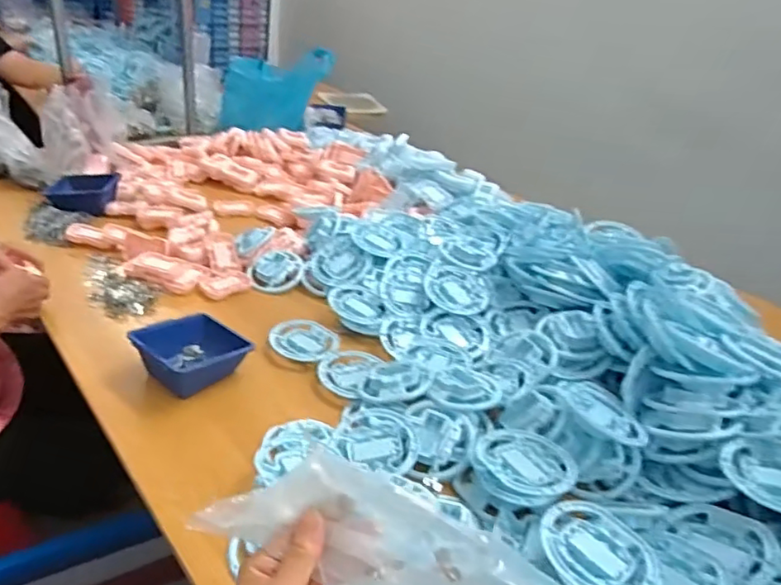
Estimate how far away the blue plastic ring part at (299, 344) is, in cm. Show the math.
Endpoints: (267, 341), (339, 341)
Physical span ≈ 11.3 cm
Span in the image = 339 - 267 = 72 px
Focal length ≈ 580 px
Depth = focal length * physical span / span in the image = 580 * 11.3 / 72 = 91.0 cm
